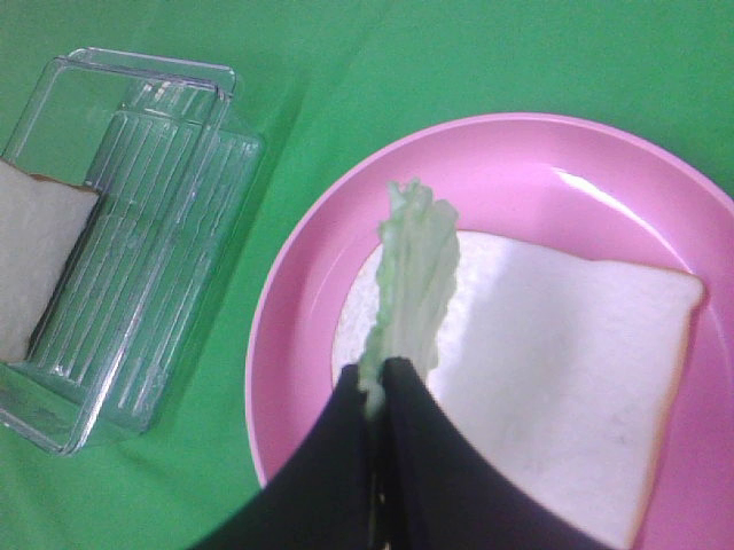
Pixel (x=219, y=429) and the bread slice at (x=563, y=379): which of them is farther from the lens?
The farther one is pixel (x=219, y=429).
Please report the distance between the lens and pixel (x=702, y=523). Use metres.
Roughly 0.198 metres from the viewpoint.
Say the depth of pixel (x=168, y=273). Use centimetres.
Looks like 31.7 centimetres.
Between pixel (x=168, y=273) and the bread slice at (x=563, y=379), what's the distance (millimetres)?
214 millimetres or so.
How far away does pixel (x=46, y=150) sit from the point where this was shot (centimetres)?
Pixel (x=46, y=150) sits about 34.9 centimetres away.
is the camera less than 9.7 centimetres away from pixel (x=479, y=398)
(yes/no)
No
